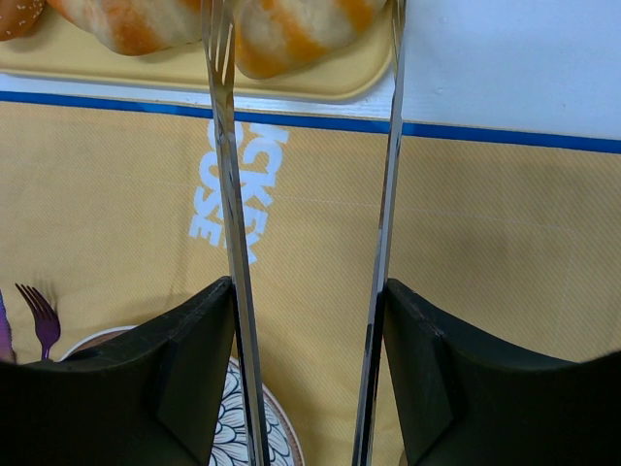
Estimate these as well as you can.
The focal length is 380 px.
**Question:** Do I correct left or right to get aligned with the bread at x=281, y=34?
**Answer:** left

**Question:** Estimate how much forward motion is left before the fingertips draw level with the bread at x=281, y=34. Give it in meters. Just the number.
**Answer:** 0.130

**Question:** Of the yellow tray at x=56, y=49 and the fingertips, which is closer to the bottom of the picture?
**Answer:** the fingertips

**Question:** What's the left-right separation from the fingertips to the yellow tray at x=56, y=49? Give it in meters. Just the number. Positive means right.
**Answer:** -0.176

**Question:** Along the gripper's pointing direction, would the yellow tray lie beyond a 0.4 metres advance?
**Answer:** no

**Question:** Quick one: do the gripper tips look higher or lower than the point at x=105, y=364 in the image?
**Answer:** higher

